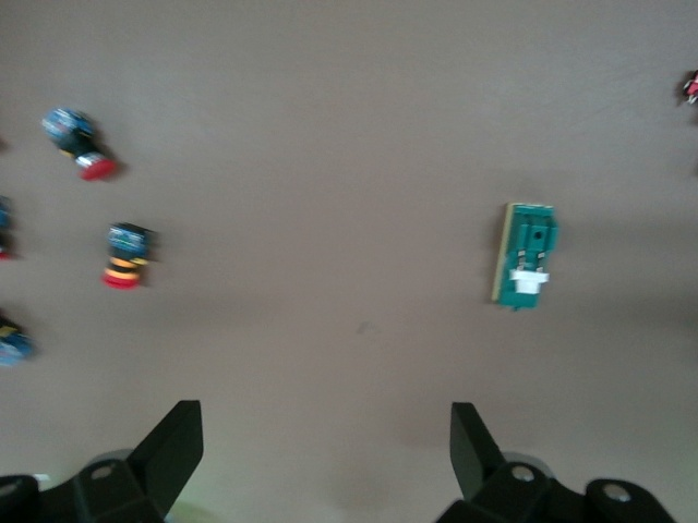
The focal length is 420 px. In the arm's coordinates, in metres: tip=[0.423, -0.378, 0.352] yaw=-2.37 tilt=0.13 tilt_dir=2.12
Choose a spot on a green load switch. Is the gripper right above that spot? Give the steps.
Green load switch: pixel (529, 236)
Where the gripper would land: (352, 253)
Gap right in the picture ≈ 0.196 m
Gap up in the picture ≈ 0.025 m
Picture right, in the arm's axes = (cos(yaw), sin(yaw)) = (cos(-2.37), sin(-2.37)) = (-0.717, -0.697)
Picture up, in the arm's axes = (-sin(yaw), cos(yaw)) = (0.697, -0.717)
Move = gap right × picture right + gap up × picture up = 0.196 × (-0.717, -0.697) + 0.025 × (0.697, -0.717) = (-0.123, -0.155) m
Goal = tip + move = (0.423, -0.378) + (-0.123, -0.155) = (0.300, -0.533) m
Length of the move = √((-0.123)² + (-0.155)²) = 0.198 m
Lined up (within 0.02 m)? 0.198 ≥ 0.02, so no
